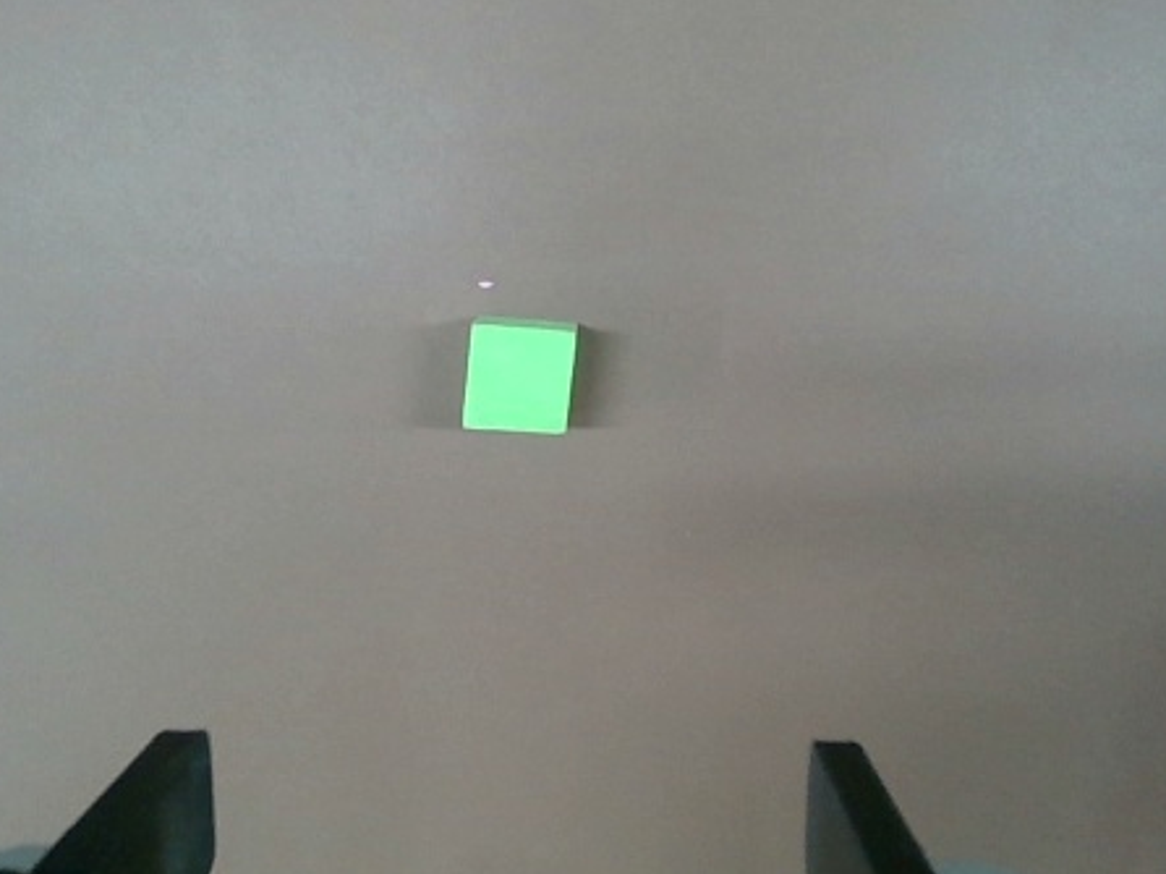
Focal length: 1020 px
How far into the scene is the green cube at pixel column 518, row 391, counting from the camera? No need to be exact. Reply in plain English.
Roughly 580mm from the viewpoint.
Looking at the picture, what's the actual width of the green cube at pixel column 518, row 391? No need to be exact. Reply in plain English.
Somewhere near 58mm.
